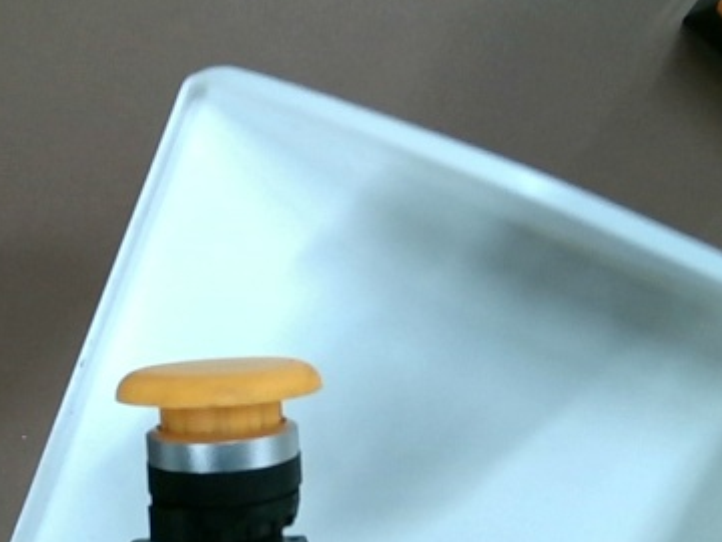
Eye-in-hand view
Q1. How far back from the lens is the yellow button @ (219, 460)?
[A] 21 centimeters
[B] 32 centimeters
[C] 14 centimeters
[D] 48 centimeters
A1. C

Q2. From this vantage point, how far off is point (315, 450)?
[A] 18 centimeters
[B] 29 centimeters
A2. B

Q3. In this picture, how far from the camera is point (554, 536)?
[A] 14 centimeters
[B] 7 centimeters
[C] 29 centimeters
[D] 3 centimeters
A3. C

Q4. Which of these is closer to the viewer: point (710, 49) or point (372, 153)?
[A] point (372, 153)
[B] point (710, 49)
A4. A

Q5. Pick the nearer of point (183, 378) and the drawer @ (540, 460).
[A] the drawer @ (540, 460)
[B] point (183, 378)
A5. B

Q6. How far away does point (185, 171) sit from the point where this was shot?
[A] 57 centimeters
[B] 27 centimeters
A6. B

